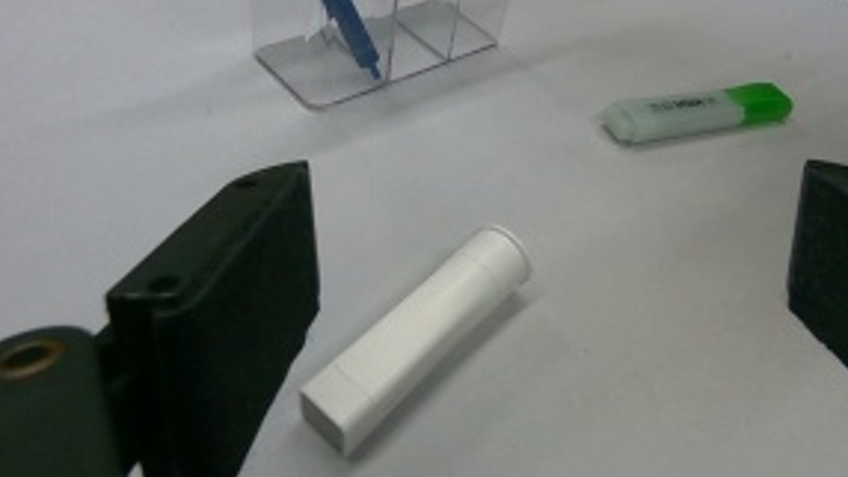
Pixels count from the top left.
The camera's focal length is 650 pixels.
Query: which direction in depth does the blue pen at x=354, y=37 travel to get to the white tube at x=357, y=389: farther from the camera or closer to it?
Result: closer
Query: Measured against the highlighter at x=644, y=119, does the blue pen at x=354, y=37 sit left or right in the frame?
Result: left
Query: Locate the highlighter at x=644, y=119 first; is the white tube at x=357, y=389 on its left or right side in the image?
Result: left
Query: How does the white tube at x=357, y=389 compare with the highlighter at x=644, y=119 in distance from the camera? Answer closer or farther.
Result: closer
